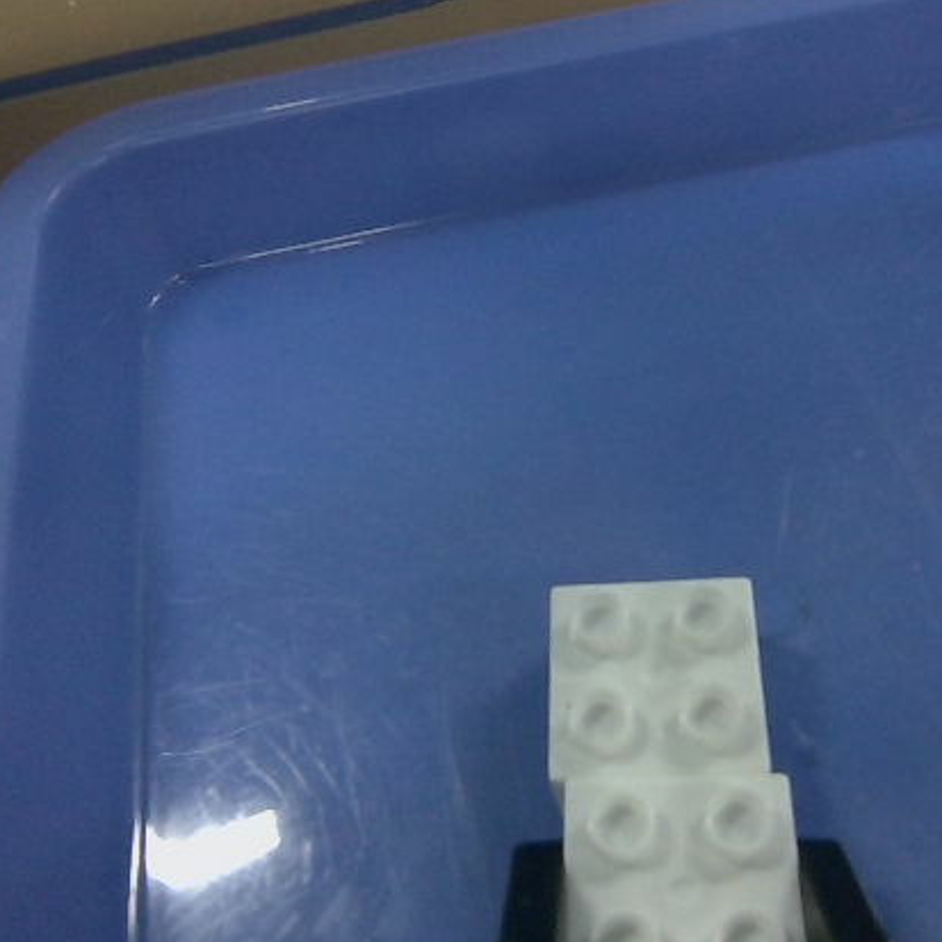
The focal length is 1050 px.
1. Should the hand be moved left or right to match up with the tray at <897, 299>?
Right.
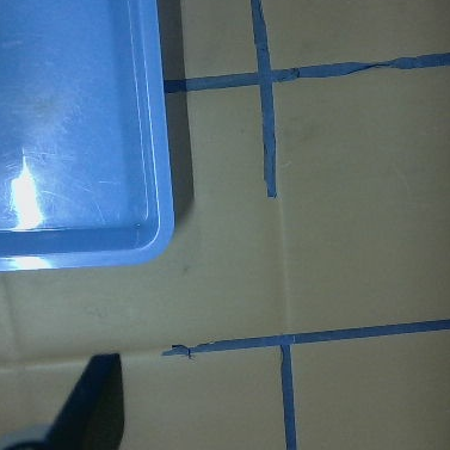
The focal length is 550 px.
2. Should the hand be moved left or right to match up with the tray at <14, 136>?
Left.
